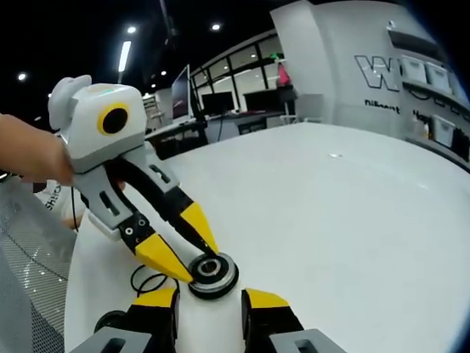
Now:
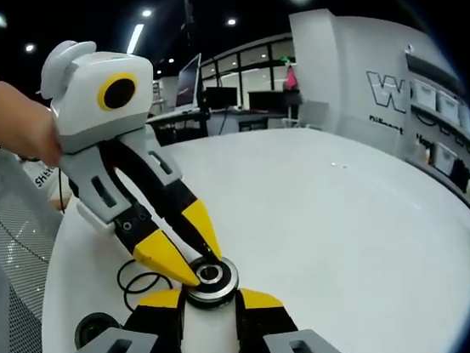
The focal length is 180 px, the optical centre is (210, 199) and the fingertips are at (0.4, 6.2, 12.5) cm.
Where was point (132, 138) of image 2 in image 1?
[133, 155]
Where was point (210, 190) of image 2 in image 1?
[209, 195]
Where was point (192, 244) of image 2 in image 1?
[193, 242]
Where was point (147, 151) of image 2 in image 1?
[148, 165]
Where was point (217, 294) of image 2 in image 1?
[216, 284]
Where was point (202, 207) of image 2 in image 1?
[199, 209]
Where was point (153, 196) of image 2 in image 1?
[156, 202]
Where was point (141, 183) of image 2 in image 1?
[145, 192]
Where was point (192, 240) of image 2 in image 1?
[192, 238]
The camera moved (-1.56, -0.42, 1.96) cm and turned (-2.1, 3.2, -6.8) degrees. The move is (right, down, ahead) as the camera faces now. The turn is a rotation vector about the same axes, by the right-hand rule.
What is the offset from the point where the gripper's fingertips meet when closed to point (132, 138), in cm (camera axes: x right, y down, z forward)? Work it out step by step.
Match in image 1: (133, 155)
Lens distortion: too large to triangulate
Depth: about 13.3 cm
Right of the camera: about -6.5 cm
Down from the camera: about -5.1 cm
Offset = (right, down, depth) - fingertips = (-6.5, -5.1, 13.3) - (0.4, 6.2, 12.5) = (-6.9, -11.3, 0.8) cm
Between the fingers? no
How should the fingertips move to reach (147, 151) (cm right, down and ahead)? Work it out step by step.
Match in image 1: (148, 165)
Lens distortion: too large to triangulate
Depth: about 13.6 cm
Right of the camera: about -5.1 cm
Down from the camera: about -3.9 cm
Offset = (right, down, depth) - fingertips = (-5.1, -3.9, 13.6) - (0.4, 6.2, 12.5) = (-5.5, -10.1, 1.1) cm
Between the fingers? no
